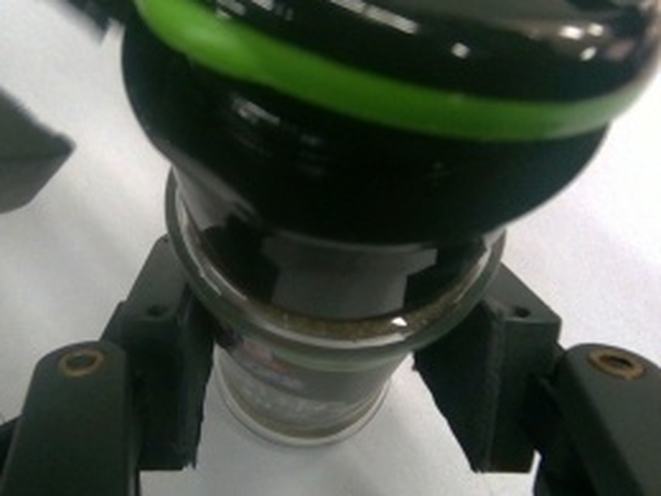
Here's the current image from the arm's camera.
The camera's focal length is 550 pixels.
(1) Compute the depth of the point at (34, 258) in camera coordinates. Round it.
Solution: Somewhere near 6 inches.
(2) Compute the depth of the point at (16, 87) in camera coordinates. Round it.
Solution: Somewhere near 7 inches.
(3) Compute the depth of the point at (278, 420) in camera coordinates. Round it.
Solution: Somewhere near 4 inches.
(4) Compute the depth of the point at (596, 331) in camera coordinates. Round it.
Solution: Somewhere near 6 inches.
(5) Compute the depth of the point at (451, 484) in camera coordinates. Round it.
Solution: Somewhere near 5 inches.
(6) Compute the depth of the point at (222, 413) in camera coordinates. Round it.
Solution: Somewhere near 5 inches.
